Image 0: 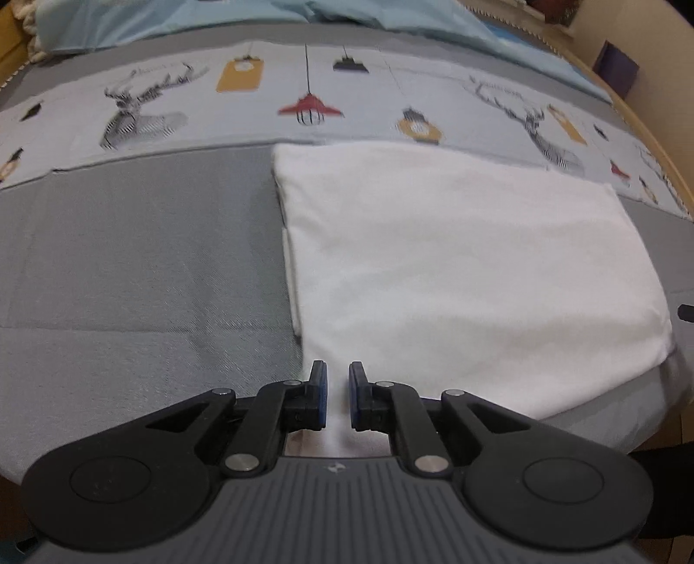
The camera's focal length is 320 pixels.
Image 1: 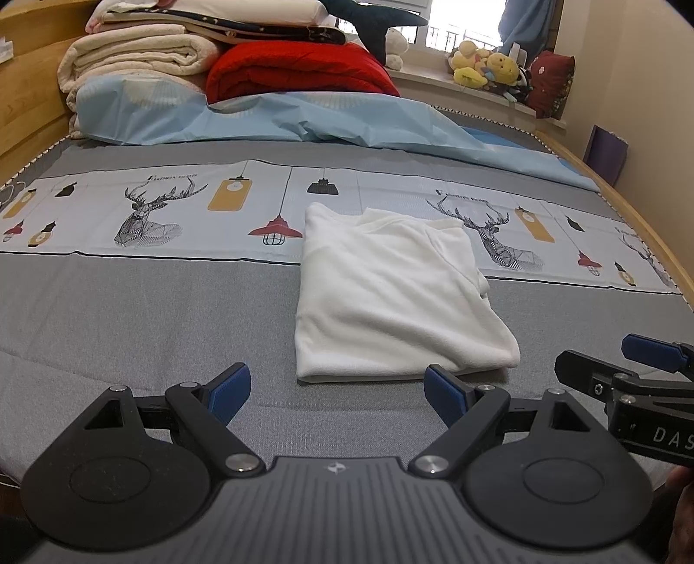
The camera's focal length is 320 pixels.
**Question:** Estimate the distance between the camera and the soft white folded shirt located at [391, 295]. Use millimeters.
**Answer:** 348

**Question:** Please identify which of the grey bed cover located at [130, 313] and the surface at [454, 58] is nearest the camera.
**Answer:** grey bed cover located at [130, 313]

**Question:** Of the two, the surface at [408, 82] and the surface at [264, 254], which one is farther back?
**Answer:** surface at [408, 82]

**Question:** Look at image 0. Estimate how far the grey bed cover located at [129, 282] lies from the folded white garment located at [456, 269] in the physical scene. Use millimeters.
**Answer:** 263

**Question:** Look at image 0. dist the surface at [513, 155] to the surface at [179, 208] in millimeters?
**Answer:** 418

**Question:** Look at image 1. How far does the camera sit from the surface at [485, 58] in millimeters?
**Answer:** 1168

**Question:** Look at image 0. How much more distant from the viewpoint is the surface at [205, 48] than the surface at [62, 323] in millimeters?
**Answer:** 230

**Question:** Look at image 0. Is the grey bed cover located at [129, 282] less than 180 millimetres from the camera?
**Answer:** no

